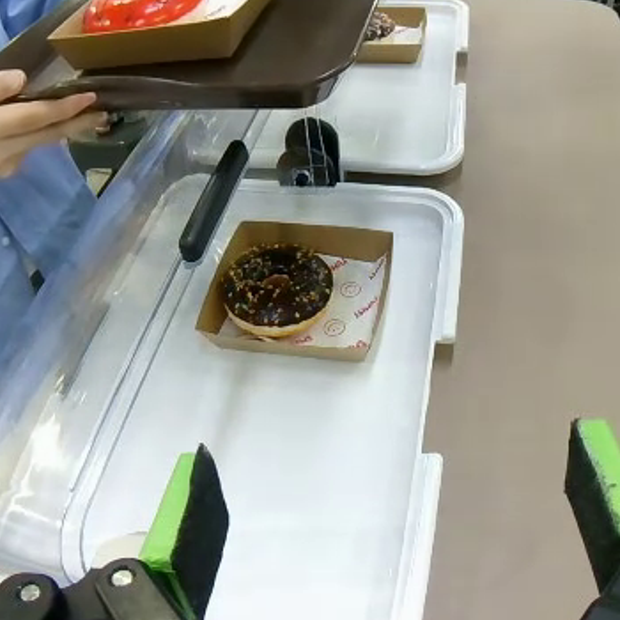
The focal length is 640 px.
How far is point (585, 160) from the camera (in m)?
0.728
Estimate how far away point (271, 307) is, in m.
0.528
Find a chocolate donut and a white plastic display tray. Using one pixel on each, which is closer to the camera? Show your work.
Chocolate donut: pixel (279, 284), depth ≈ 54.3 cm
White plastic display tray: pixel (314, 440), depth ≈ 45.3 cm
Compare the depths: 45.3 < 54.3
Closer to the camera: white plastic display tray
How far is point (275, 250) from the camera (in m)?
0.572
